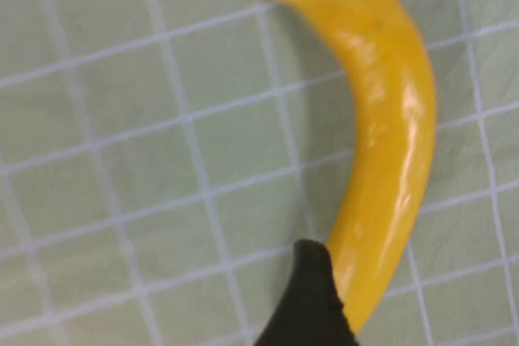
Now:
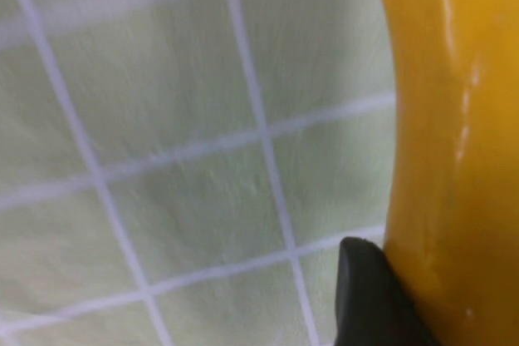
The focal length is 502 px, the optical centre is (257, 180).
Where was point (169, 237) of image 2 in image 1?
[240, 235]
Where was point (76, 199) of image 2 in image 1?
[188, 212]
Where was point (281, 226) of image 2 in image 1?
[305, 227]
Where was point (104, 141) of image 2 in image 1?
[205, 178]
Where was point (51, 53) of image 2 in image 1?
[181, 132]
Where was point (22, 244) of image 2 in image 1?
[156, 240]
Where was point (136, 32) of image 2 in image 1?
[225, 119]
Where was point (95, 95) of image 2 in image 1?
[202, 153]
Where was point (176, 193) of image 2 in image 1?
[244, 207]
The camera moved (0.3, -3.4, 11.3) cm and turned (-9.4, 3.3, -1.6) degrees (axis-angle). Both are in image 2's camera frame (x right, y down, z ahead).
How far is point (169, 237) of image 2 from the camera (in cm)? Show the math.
Same point in image 1: (240, 235)
Lens distortion: small
With the camera's turn undone = (240, 235) rotated by (9.4, -3.3, 1.6) degrees = (211, 152)
Shift in y = 152 − 237 = -85 px
Pixels from centre = 152 − 180 = -28 px
Depth = (focal length × move down − pixels from centre × move ahead) ÷ shift = (502 × (-3.4) − (-28) × 11.3) ÷ (-85) = (-1706.8 − (-316.4)) ÷ (-85) = -1390.4 ÷ (-85) = 16.4 cm
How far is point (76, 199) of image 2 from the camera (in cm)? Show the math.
Same point in image 1: (188, 212)
Lens distortion: small
With the camera's turn undone = (188, 212) rotated by (9.4, -3.3, 1.6) degrees = (158, 127)
Shift in x = 158 − 76 = 82 px
Pixels from centre = 158 − 257 = -99 px
Depth = (focal length × move right − pixels from centre × move ahead) ÷ shift = (502 × 0.3 − (-99) × 11.3) ÷ 82 = (150.6 − (-1118.7)) ÷ 82 = 1269.3 ÷ 82 = 15.5 cm
